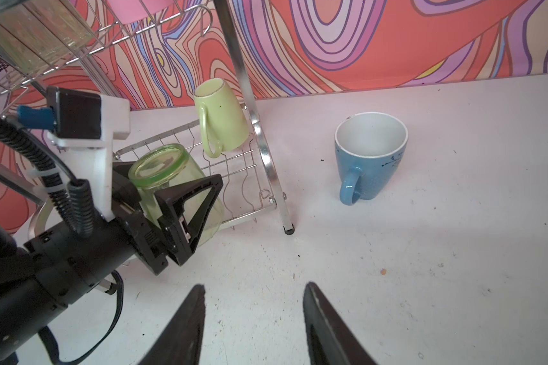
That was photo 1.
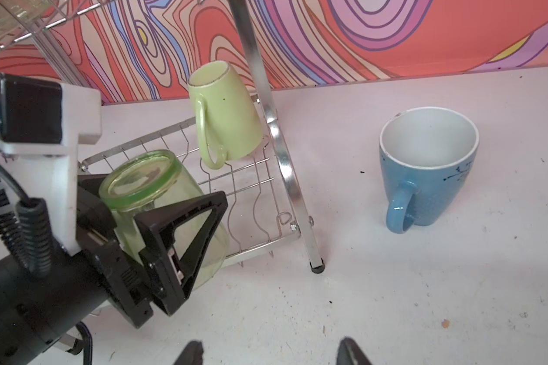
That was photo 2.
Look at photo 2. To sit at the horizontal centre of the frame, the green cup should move right.
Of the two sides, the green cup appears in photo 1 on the left.
